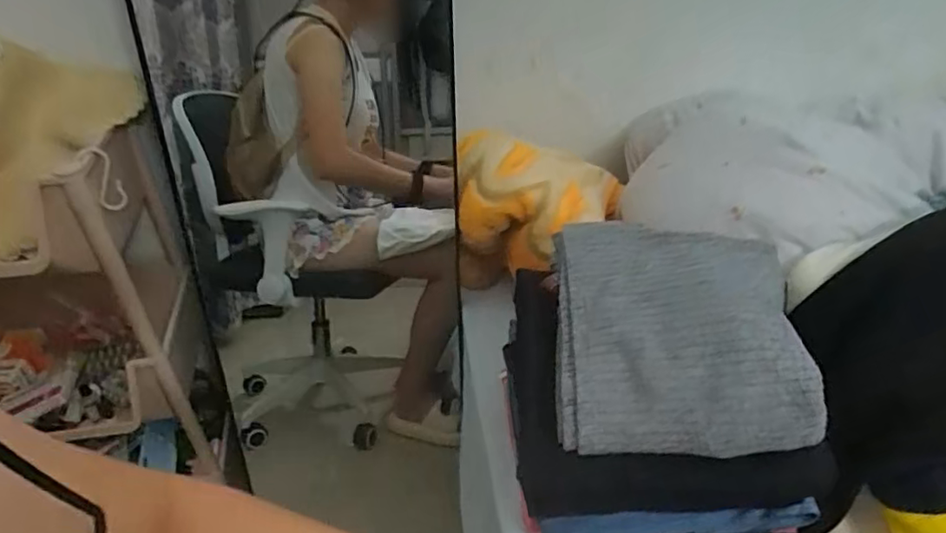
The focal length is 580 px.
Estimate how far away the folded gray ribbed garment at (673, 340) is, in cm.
50.4
